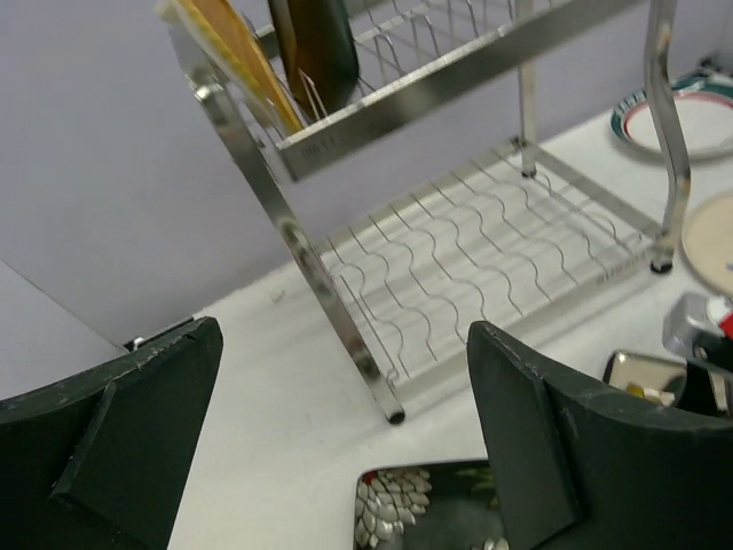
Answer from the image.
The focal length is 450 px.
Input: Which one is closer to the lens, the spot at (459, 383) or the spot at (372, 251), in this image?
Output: Looks like the spot at (459, 383).
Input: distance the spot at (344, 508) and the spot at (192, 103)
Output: It comes to 20.9 inches.
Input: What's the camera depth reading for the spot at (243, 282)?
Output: 31.3 inches or so.
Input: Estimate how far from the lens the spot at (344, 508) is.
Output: The camera is 19.5 inches from the spot at (344, 508).
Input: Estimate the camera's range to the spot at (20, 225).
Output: Roughly 23.9 inches from the viewpoint.
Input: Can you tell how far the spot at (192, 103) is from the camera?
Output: Somewhere near 23.0 inches.
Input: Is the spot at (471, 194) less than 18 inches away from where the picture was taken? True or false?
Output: false
